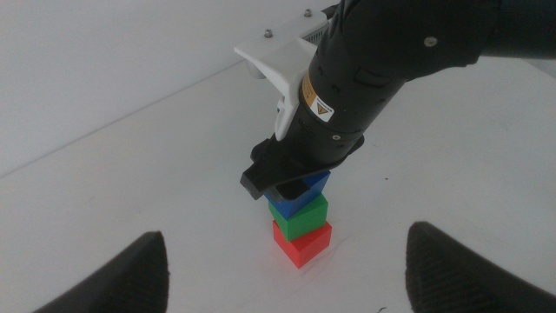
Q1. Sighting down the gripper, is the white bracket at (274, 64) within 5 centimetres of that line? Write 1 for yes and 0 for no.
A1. 1

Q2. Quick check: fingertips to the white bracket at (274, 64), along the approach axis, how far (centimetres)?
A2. 18.7

